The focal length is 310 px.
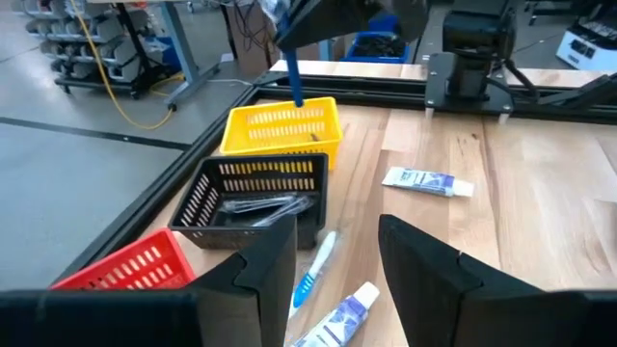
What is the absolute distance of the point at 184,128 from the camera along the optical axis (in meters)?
2.21

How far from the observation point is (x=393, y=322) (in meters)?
0.27

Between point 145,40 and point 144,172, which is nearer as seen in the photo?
point 144,172

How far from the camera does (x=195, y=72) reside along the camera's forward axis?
2.71 m

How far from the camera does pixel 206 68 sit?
9.316 ft

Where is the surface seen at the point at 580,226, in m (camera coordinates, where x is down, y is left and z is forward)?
(0.051, -0.279, 0.319)

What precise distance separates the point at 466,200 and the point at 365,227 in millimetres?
123

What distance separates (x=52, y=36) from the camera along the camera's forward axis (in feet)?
8.04

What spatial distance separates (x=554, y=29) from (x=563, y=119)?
330.0cm

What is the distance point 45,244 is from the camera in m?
1.50

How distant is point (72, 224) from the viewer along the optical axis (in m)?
1.60

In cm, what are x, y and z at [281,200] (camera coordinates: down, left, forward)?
(2.9, 3.6, 37.2)

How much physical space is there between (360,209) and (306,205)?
0.06 m

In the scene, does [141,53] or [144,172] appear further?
[141,53]

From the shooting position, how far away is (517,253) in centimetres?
30.4

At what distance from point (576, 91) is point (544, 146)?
0.352 ft

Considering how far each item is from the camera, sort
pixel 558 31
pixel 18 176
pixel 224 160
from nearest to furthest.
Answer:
1. pixel 224 160
2. pixel 18 176
3. pixel 558 31
